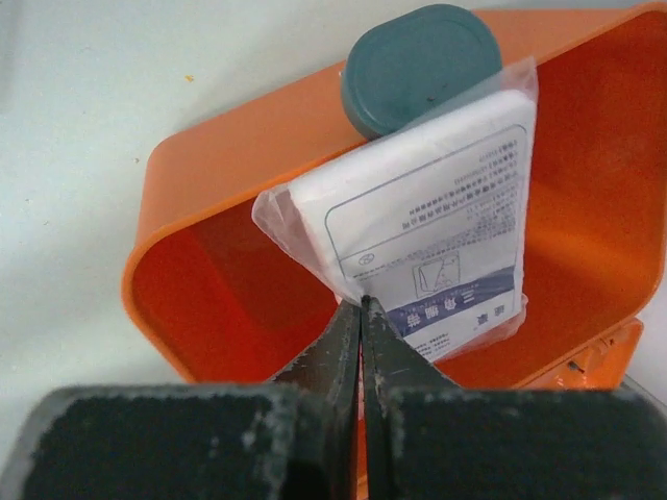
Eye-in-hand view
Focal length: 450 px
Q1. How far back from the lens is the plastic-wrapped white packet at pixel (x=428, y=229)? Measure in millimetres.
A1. 130 millimetres.

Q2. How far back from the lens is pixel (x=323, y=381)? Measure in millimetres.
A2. 79 millimetres.

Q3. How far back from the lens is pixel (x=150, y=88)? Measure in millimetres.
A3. 222 millimetres.

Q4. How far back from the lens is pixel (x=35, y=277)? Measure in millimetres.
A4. 246 millimetres.

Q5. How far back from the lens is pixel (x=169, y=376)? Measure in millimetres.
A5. 304 millimetres.

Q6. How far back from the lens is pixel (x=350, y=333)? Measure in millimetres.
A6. 107 millimetres.

